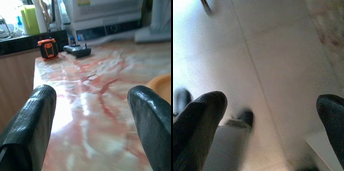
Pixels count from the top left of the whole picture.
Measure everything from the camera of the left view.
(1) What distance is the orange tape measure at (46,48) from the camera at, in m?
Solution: 0.631m.
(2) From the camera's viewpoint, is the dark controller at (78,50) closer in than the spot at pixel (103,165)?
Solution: No.
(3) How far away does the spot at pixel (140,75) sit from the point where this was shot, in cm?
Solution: 36.3cm.
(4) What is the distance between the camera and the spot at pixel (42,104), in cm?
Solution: 7.5cm.
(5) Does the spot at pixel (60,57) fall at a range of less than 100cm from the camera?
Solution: Yes.
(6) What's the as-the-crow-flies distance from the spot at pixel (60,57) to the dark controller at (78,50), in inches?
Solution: 3.8in.
